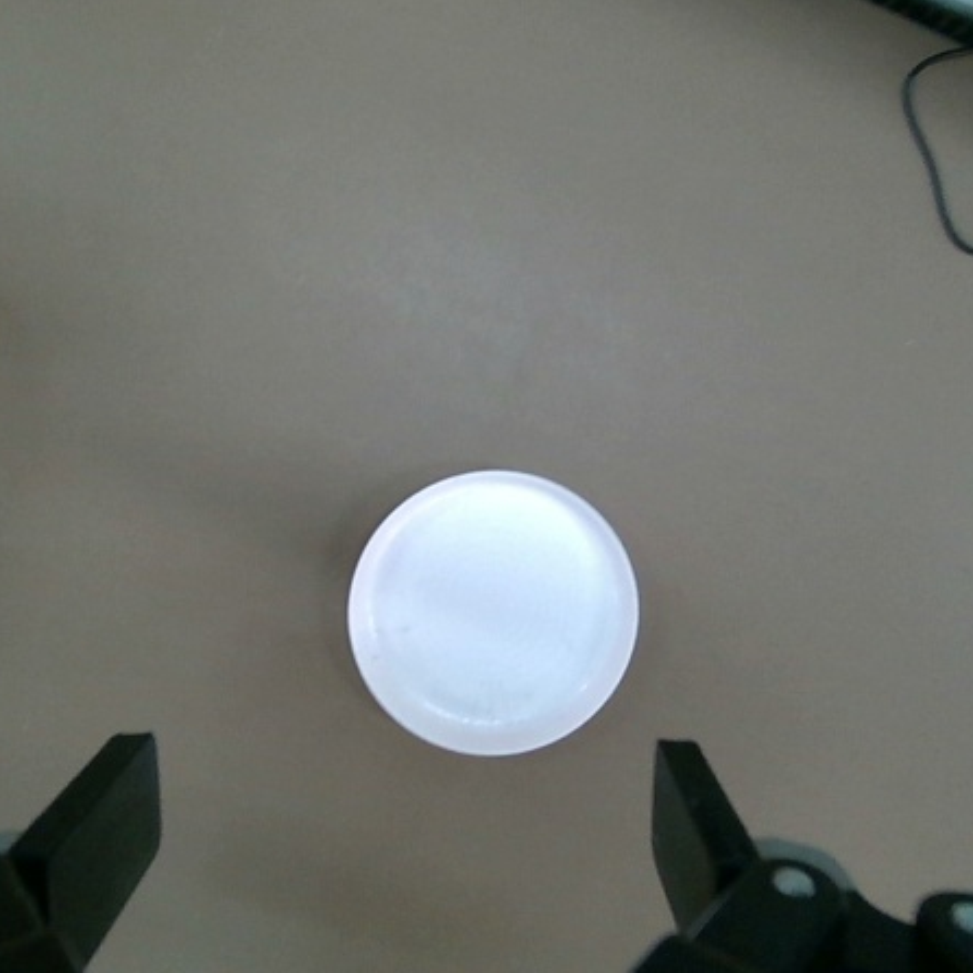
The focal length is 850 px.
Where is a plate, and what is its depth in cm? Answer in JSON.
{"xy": [496, 592], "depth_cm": 54.9}
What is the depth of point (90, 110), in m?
0.535
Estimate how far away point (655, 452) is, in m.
0.552
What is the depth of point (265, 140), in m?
0.537
